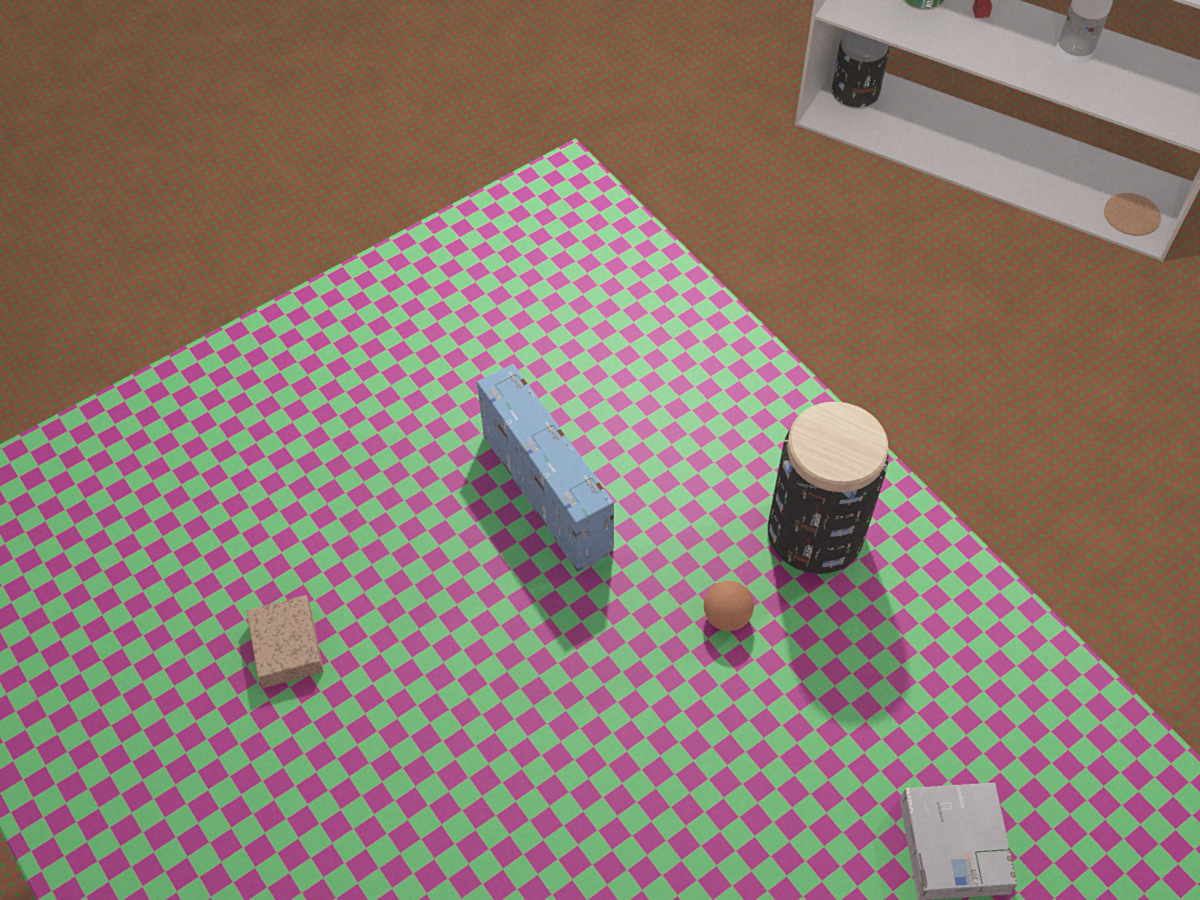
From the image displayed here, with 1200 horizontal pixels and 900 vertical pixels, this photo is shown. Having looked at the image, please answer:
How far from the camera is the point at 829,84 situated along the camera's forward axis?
2.556 m

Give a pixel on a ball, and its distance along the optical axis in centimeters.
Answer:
(728, 605), 118.1 centimeters

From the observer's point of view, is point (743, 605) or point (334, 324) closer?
point (743, 605)

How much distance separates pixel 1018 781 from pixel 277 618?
0.626 metres

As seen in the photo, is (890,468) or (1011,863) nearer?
(1011,863)

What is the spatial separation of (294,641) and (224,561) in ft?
0.389

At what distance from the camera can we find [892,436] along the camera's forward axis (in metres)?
2.152

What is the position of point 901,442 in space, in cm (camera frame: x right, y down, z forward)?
(45.8, -1.1, 214.6)

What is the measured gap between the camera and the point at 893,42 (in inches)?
89.28

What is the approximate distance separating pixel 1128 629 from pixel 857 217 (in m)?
0.824

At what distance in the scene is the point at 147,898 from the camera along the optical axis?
1.092 meters

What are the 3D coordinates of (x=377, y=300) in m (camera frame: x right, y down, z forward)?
(-0.222, -0.149, 1.409)

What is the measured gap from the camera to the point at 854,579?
1.239 m

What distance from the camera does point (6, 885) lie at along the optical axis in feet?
5.871

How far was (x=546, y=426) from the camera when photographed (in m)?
1.220

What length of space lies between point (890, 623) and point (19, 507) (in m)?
0.785

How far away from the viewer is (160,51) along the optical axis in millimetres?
2616

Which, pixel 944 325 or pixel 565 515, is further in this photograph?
pixel 944 325
